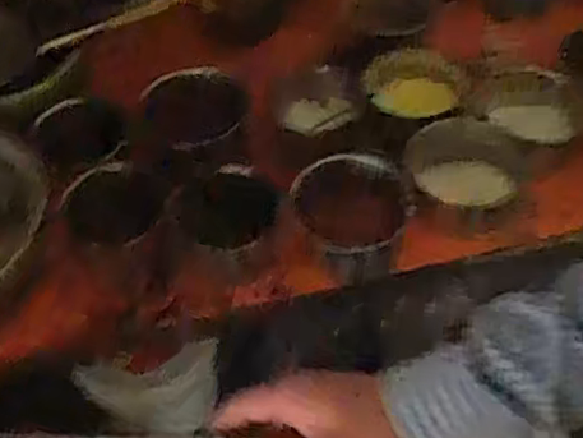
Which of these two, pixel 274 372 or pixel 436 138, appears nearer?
pixel 436 138

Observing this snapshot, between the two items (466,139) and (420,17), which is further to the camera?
(420,17)

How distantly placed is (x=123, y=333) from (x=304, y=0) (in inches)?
23.31

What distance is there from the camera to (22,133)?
1107 mm

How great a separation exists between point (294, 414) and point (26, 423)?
0.803 meters

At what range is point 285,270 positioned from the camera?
1.017 metres

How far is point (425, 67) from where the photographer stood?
3.873ft

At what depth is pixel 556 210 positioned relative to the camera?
3.532ft

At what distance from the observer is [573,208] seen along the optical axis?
1.082m

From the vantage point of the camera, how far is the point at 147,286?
1.017 meters

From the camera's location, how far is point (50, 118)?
1102mm

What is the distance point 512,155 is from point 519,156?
12 mm

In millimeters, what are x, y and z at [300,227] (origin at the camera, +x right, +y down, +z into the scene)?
(11, 10, 1002)

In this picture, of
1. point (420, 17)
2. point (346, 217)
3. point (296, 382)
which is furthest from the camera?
point (420, 17)

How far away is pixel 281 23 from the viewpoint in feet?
4.293

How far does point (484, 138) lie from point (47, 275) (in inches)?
23.47

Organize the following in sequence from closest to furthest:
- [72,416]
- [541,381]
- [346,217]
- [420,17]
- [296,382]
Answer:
[541,381], [296,382], [346,217], [72,416], [420,17]

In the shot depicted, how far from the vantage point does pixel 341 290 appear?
3.426 feet

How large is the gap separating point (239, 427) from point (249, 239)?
42.6 cm

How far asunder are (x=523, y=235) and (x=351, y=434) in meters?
0.605

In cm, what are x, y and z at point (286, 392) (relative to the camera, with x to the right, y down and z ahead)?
(-0.4, 12.4, 58.7)

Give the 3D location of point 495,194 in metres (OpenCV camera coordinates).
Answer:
(0.271, -0.034, 1.058)

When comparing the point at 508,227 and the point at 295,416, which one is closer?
the point at 295,416
